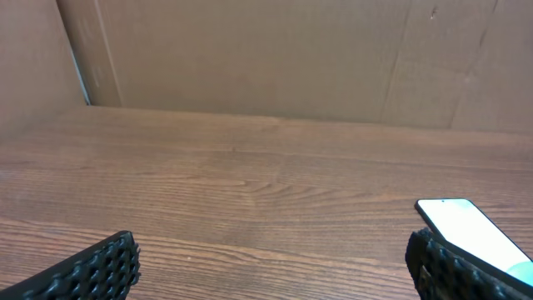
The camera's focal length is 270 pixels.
> Compute the distance along the gripper's forward axis from the finger tips to the phone. I need it in centimeters.
18.7 cm.
> What's the horizontal offset of the phone from the tool tip in this view (centimeters)?
Right by 23.5 cm.
